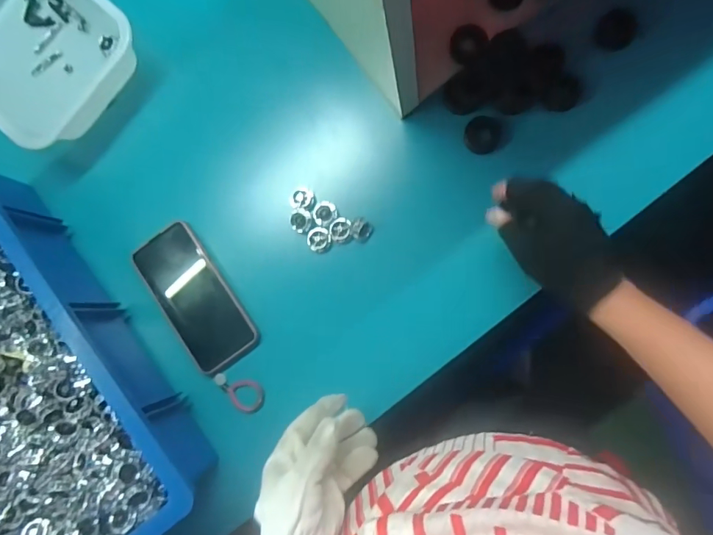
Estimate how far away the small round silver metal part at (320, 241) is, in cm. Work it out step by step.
Edge pixels: (318, 226), (318, 253)
Physical size ≈ 3.0 cm
Apparent size = 253 − 226 = 27 px
Focal length ≈ 470 px
Depth = focal length × physical size / apparent size = 470 × 3.0 / 27 = 52.2 cm
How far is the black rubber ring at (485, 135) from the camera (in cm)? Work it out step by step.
Edge pixels: (463, 135), (503, 135)
Physical size ≈ 4.2 cm
Apparent size = 503 − 463 = 40 px
Depth = focal length × physical size / apparent size = 470 × 4.2 / 40 = 49.4 cm
